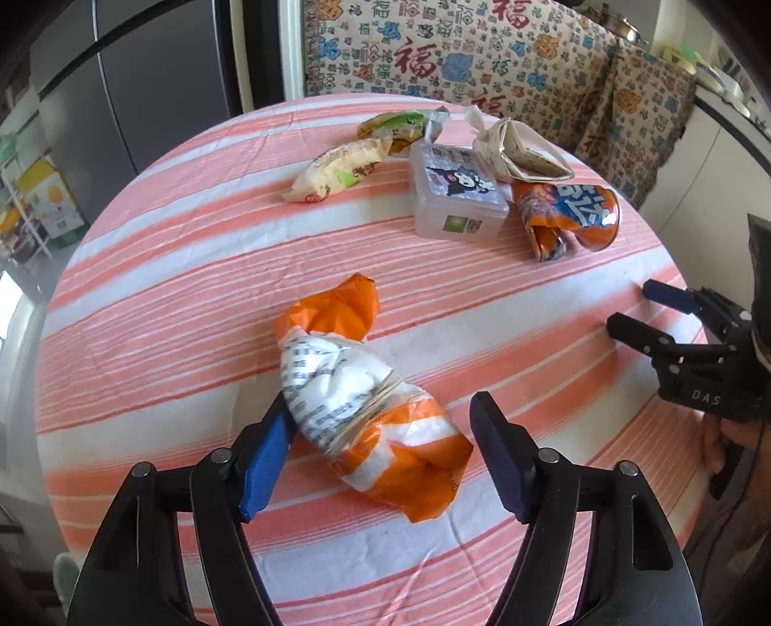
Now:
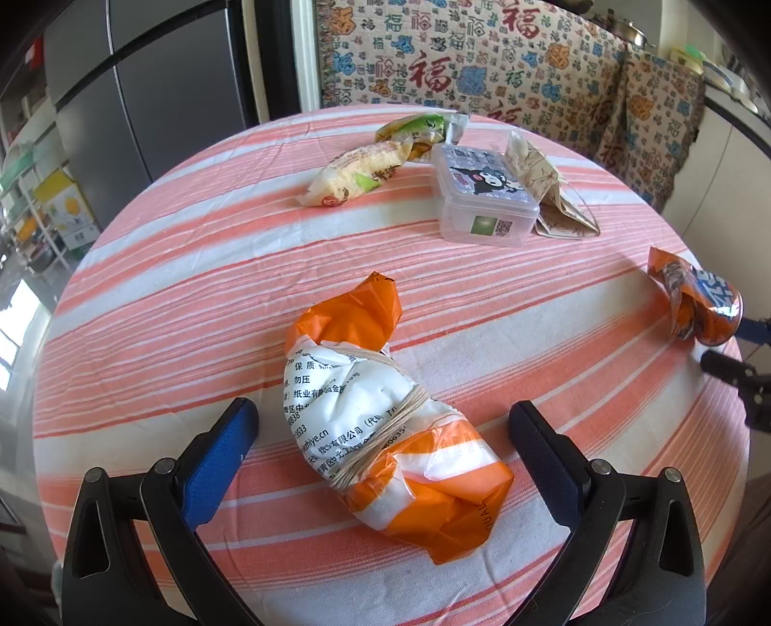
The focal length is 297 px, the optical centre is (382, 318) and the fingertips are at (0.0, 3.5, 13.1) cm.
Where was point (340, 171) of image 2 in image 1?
[323, 169]
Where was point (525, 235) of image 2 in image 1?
[494, 232]
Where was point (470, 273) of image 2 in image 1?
[441, 268]
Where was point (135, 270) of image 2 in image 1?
[129, 265]
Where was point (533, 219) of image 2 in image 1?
[502, 219]
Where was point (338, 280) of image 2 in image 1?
[321, 275]
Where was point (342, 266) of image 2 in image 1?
[324, 261]
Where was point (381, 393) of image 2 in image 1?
[365, 375]
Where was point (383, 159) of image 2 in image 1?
[363, 156]
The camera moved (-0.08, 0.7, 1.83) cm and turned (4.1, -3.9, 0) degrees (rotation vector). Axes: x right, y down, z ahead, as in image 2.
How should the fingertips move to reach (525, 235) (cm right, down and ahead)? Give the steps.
Match in image 1: (494, 232)
Lens distortion: too large to triangulate
Estimated depth: about 16.7 cm
Right of the camera: about 9.0 cm
Down from the camera: about -5.2 cm
Offset = (right, down, depth) - fingertips = (9.0, -5.2, 16.7) - (0.0, 3.5, 13.1) = (9.0, -8.7, 3.6) cm
Between the fingers? no
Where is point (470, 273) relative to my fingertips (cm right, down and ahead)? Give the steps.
Match in image 1: (441, 268)
Lens distortion: small
With the camera's turn undone = (441, 268) rotated by (-4.1, 3.9, 0) degrees = (462, 289)
Parallax in y = 289 - 273 = 16 px
Pixels from centre = 289 - 318 = -29 px
Depth = (focal length * move down - pixels from centre * move ahead) / parallax = (297 * 0.7 - (-29) * 1.83) / 16 = (207.9 - (-53.07)) / 16 = 260.97 / 16 = 16.3 cm
Right of the camera: about 5.0 cm
Down from the camera: about -2.5 cm
Offset = (right, down, depth) - fingertips = (5.0, -2.5, 16.3) - (0.0, 3.5, 13.1) = (5.0, -6.0, 3.2) cm
Between the fingers? no
